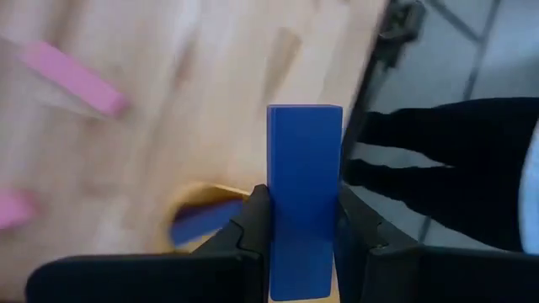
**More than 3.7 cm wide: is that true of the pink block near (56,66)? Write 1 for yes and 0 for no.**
0

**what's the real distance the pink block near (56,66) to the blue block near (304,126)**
25.8 cm

